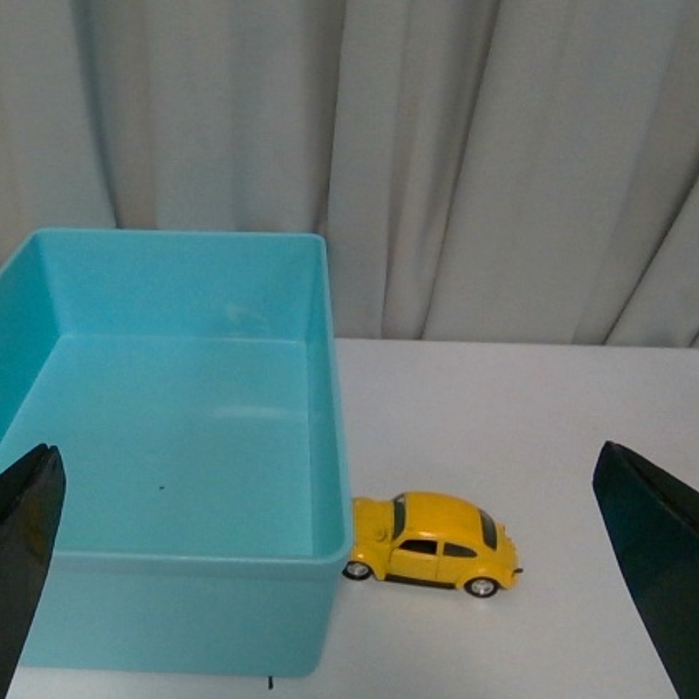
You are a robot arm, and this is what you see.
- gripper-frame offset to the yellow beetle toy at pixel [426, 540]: Right: 8.2 cm, down: 21.7 cm and forward: 16.9 cm
